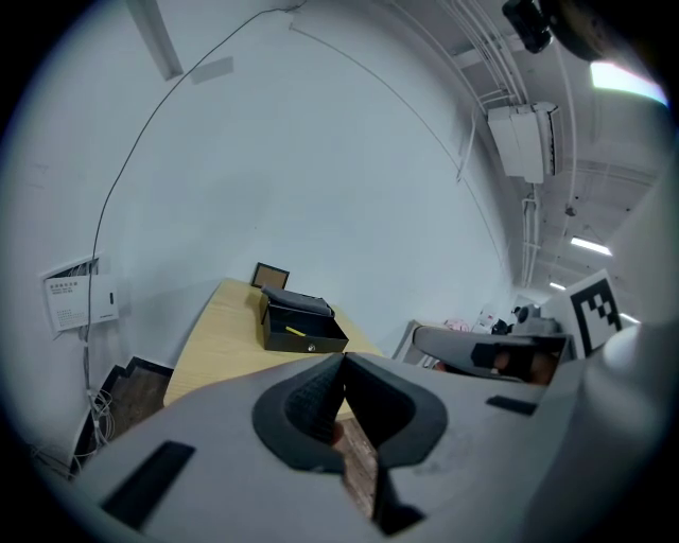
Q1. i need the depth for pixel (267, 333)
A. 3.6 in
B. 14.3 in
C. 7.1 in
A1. B

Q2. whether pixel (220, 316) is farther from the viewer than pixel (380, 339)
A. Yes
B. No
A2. B

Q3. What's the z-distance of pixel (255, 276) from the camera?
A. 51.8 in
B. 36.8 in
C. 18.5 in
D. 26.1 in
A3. D

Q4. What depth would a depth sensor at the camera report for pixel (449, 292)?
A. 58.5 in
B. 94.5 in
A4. A

